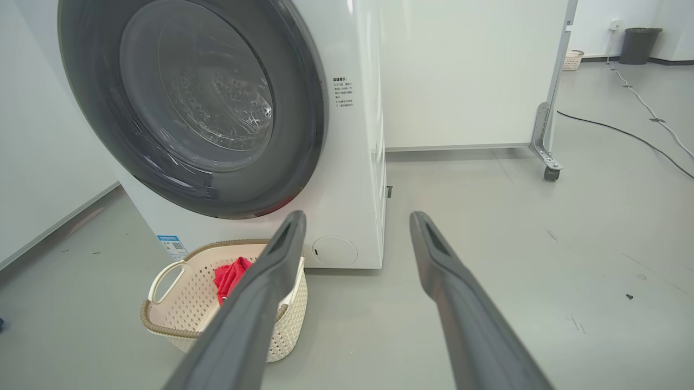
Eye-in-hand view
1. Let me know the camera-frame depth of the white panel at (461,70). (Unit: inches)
34.8 in
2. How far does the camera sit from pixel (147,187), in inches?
21.5 in
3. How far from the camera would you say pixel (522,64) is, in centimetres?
83.8 cm
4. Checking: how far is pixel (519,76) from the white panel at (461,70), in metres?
0.190 m
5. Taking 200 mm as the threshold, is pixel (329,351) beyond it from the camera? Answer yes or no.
yes
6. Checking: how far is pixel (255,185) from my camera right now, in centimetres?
49.6 cm
